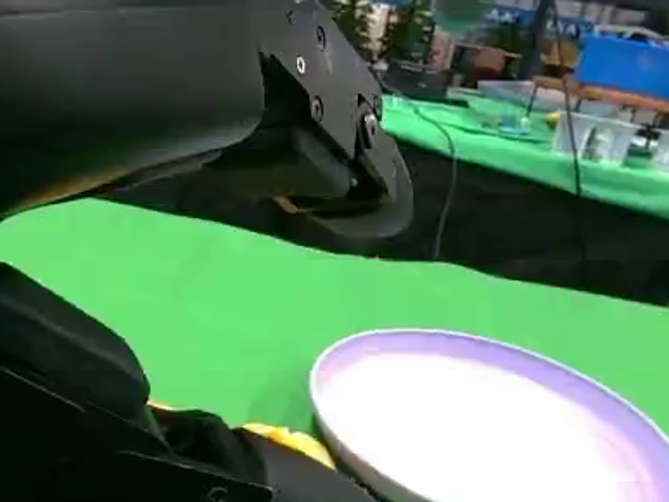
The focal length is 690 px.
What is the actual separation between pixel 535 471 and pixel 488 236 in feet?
2.35

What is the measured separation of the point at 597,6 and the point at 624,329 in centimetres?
230.7

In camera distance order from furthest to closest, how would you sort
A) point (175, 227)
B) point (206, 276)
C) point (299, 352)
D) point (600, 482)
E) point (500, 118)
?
point (500, 118), point (175, 227), point (206, 276), point (299, 352), point (600, 482)

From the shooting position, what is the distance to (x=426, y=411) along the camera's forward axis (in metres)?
0.40

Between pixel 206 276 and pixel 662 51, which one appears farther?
pixel 662 51

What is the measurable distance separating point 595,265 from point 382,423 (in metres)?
0.77

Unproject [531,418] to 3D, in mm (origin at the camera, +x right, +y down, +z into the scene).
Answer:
(118, 101, 412)

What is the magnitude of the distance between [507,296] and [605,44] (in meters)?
0.66

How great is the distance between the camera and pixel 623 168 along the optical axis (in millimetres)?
1038

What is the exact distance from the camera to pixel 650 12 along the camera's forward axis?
8.220 ft

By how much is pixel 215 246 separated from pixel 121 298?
15.5cm

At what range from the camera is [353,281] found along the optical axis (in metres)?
0.59

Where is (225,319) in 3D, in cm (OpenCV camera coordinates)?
(-7.6, 4.8, 47.2)

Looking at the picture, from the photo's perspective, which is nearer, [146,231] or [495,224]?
[146,231]

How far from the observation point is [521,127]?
121.4cm

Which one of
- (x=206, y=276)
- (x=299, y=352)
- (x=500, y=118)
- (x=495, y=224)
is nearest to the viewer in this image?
(x=299, y=352)

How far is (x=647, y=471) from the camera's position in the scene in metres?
0.37

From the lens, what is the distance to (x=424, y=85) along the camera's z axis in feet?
4.91

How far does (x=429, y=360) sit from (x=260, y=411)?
0.13 meters

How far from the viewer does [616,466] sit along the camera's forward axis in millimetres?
376

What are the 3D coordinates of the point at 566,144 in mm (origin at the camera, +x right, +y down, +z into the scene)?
(339, -155, 1053)

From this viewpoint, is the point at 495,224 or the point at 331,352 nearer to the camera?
the point at 331,352

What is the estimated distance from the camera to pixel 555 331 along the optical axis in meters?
0.58
